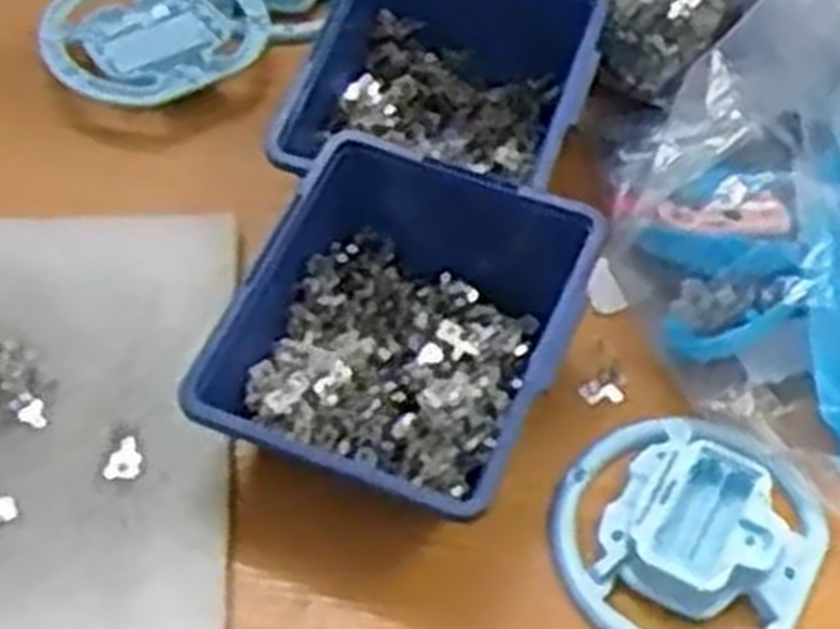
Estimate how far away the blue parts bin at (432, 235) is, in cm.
52.1
